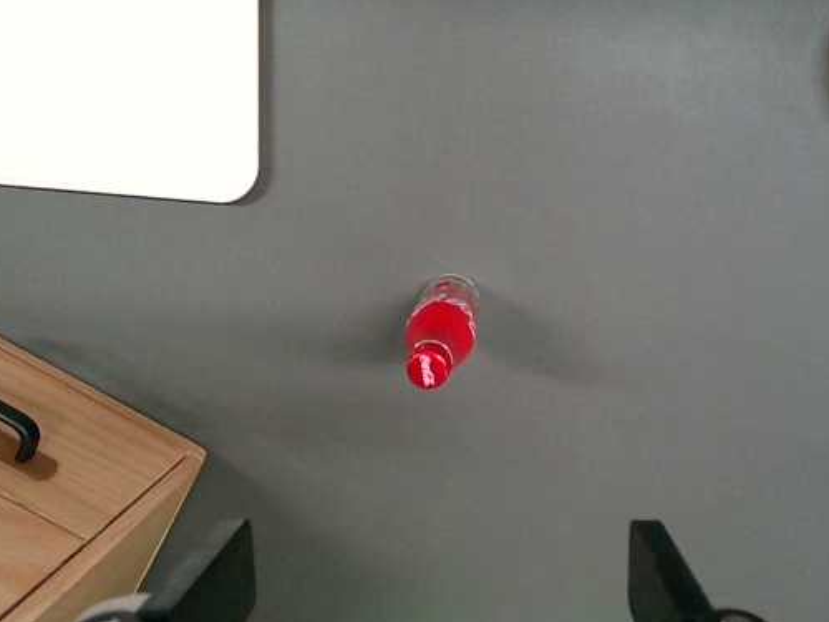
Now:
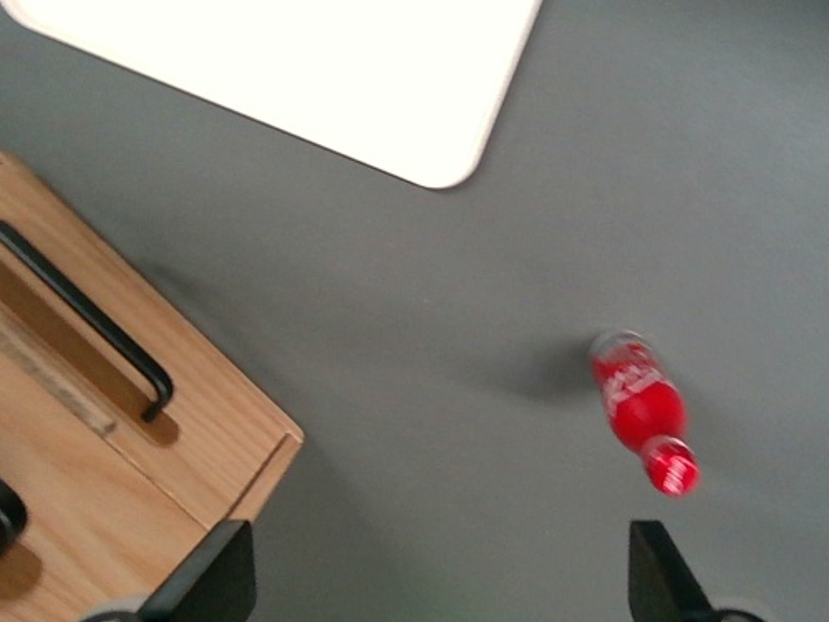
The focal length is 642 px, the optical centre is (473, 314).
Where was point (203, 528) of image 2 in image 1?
[79, 538]
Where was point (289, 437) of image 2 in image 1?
[188, 457]
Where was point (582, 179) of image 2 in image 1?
[357, 154]
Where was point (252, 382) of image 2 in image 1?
[151, 419]
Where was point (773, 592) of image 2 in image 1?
[685, 483]
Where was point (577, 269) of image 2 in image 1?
[383, 233]
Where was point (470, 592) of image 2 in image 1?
[406, 562]
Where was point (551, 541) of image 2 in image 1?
[459, 491]
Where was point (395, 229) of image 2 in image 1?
[219, 248]
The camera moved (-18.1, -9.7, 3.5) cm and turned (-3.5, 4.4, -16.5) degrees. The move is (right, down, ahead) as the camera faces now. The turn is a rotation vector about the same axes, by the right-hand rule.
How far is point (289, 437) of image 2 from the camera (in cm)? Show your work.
Match in image 1: (188, 457)
Lens distortion: small
Corrected for the turn = (188, 457) rotated by (3.5, -4.4, 16.5) degrees = (105, 325)
Shift in x = 105 - 289 = -184 px
Pixels from centre = 105 - 473 = -368 px
Depth = (focal length * move right - pixels from centre * move ahead) / shift = (642 * (-18.1) - (-368) * 3.5) / (-184) = (-11620.2 - (-1288)) / (-184) = -10332.2 / (-184) = 56.2 cm
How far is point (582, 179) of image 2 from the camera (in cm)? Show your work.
Match in image 1: (357, 154)
Lens distortion: small
Corrected for the turn = (357, 154) rotated by (3.5, -4.4, 16.5) degrees = (361, 75)
Shift in x = 361 - 582 = -221 px
Pixels from centre = 361 - 473 = -112 px
Depth = (focal length * move right - pixels from centre * move ahead) / shift = (642 * (-18.1) - (-112) * 3.5) / (-221) = (-11620.2 - (-392)) / (-221) = -11228.2 / (-221) = 50.8 cm
